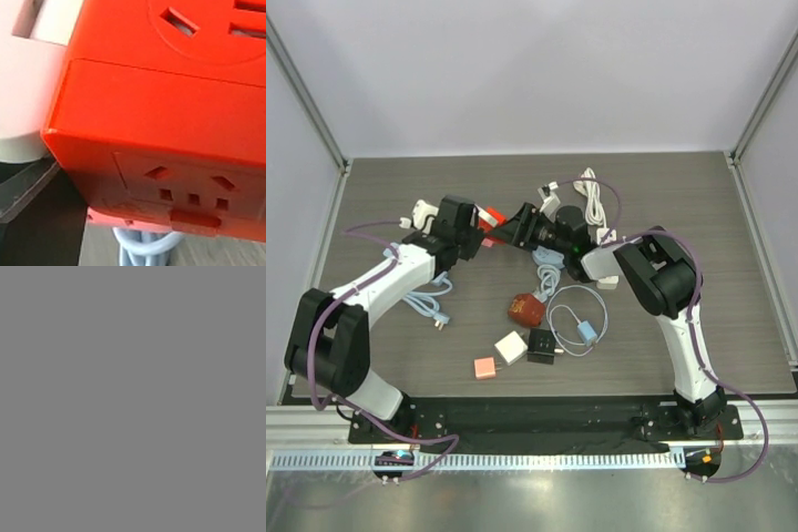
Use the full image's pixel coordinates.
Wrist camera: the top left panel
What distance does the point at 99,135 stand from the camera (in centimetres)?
10.0

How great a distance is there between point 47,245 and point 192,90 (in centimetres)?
4.4

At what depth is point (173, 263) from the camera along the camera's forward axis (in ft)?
1.134

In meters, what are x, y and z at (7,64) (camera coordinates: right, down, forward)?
(-0.027, -0.015, 0.123)

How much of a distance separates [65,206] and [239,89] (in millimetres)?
50

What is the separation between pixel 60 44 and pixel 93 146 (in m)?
0.031

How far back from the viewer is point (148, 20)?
107 millimetres

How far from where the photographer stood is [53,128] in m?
0.102

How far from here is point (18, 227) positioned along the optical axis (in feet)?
0.321

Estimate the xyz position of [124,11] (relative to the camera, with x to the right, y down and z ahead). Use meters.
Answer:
(-0.002, -0.024, 0.109)

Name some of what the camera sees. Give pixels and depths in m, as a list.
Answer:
- red cube [212,75]: 0.101 m

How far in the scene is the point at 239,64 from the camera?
10.1cm

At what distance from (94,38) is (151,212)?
0.050 metres

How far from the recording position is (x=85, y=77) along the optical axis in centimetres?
10.5

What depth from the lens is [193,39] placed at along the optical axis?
104mm
